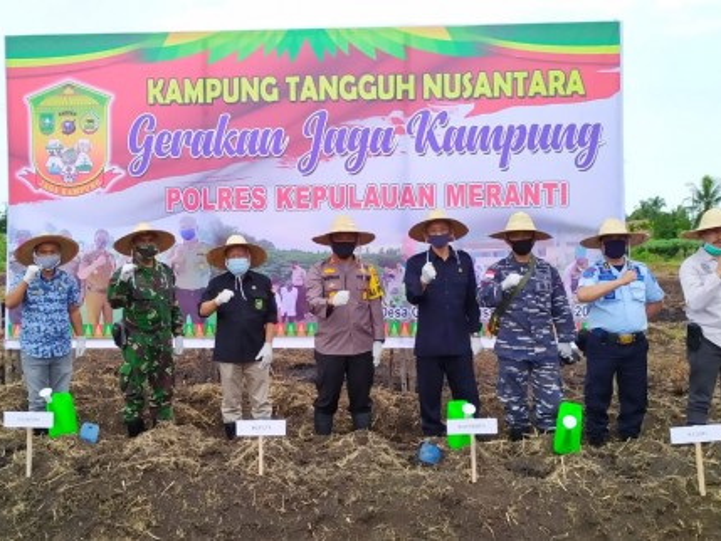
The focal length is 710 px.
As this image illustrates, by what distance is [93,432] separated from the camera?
4877 mm

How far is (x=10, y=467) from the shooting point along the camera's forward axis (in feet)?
14.0

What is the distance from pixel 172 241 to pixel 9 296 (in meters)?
1.42

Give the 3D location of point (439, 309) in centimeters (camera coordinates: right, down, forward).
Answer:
(57, 29, 523)

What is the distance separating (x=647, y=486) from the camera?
4.17 metres

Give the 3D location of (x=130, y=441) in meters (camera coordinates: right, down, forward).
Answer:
(-1.56, 1.16, 4.71)

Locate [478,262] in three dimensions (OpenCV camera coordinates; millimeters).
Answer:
(1138, -74, 7007)

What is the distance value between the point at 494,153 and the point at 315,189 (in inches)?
69.5

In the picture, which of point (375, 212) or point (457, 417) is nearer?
point (457, 417)

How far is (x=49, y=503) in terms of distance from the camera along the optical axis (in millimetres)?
3967

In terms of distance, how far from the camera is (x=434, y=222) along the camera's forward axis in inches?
211

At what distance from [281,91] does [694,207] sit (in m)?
62.5

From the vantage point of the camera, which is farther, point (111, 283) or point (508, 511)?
point (111, 283)

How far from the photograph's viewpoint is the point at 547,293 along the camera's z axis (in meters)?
5.13

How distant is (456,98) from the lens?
6.93 metres

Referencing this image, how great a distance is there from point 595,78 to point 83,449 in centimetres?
560

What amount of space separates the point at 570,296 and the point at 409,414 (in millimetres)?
1988

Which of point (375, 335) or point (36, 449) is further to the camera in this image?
point (375, 335)

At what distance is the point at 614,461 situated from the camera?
4592 mm

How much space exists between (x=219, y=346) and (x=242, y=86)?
281cm

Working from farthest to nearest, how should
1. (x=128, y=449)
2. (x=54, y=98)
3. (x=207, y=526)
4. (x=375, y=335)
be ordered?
1. (x=54, y=98)
2. (x=375, y=335)
3. (x=128, y=449)
4. (x=207, y=526)

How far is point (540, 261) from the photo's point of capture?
5260 mm

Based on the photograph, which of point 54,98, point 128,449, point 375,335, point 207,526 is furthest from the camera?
point 54,98
